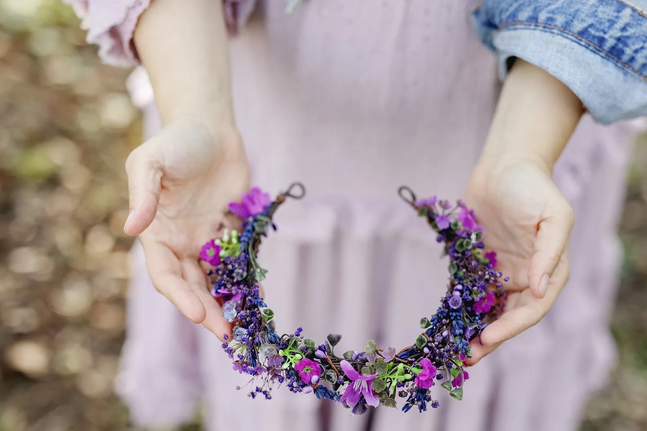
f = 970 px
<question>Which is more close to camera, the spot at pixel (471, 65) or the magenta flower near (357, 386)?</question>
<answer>The magenta flower near (357, 386).</answer>
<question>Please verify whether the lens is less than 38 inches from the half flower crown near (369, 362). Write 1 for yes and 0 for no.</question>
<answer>1</answer>
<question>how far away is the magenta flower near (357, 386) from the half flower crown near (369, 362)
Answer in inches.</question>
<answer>0.7 inches.</answer>
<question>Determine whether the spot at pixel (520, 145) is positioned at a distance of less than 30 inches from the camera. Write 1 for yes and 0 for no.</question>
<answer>1</answer>
